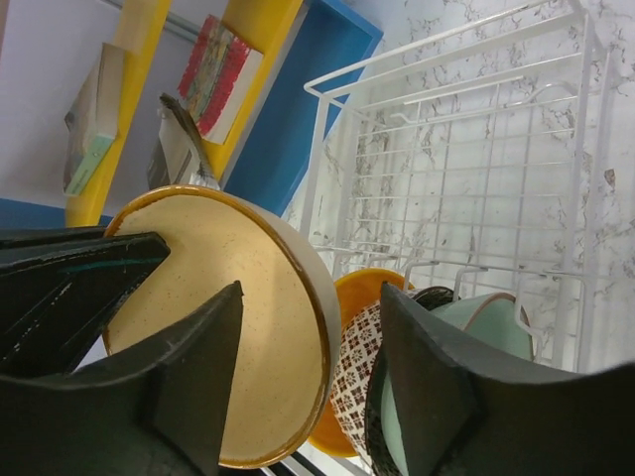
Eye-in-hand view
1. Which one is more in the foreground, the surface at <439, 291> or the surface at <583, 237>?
surface at <439, 291>
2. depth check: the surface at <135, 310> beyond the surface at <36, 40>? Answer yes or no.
no
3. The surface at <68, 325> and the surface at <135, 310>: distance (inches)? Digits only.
1.3
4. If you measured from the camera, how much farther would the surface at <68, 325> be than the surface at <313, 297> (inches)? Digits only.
1.0
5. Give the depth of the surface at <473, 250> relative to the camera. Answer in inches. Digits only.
15.4
